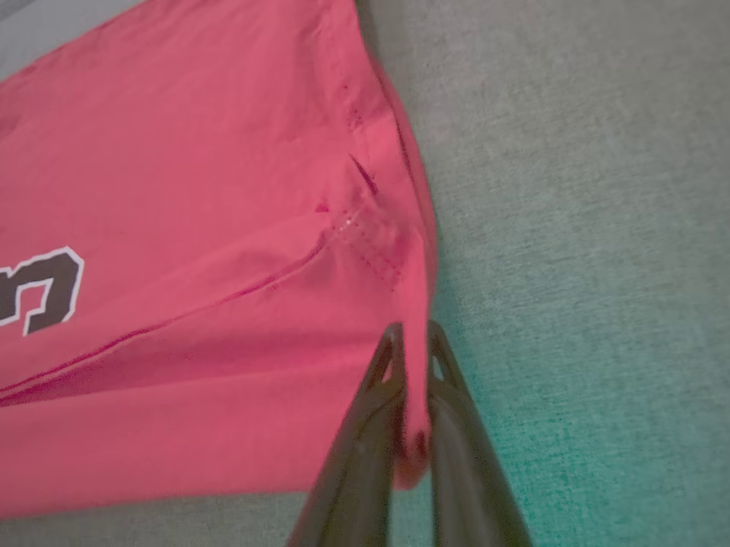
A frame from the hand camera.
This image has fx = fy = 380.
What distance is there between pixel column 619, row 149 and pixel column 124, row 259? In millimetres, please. About 192 mm apart.
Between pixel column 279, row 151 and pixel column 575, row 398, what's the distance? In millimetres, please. Straight line: 142 mm.
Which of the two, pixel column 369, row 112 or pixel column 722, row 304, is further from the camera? The farther one is pixel column 369, row 112.
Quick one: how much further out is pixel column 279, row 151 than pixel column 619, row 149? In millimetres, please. 44 mm, approximately.
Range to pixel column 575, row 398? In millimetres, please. Looks like 98 mm.
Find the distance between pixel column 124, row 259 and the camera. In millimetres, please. Around 165 mm.
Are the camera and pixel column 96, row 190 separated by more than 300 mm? no
